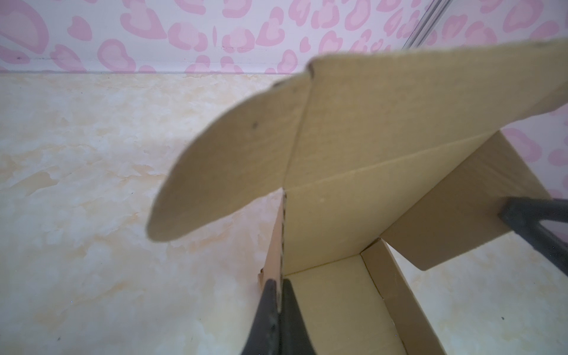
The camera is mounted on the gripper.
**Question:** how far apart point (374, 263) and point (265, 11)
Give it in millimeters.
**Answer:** That's roughly 488 mm.

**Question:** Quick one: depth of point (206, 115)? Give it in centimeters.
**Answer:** I'd say 37.4 cm.

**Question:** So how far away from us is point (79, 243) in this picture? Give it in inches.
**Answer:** Maybe 8.8 in.

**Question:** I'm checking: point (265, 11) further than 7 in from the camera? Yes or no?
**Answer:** yes

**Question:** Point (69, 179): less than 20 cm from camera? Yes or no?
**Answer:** no

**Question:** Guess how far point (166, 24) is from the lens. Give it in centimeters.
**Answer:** Somewhere near 38.0 cm.

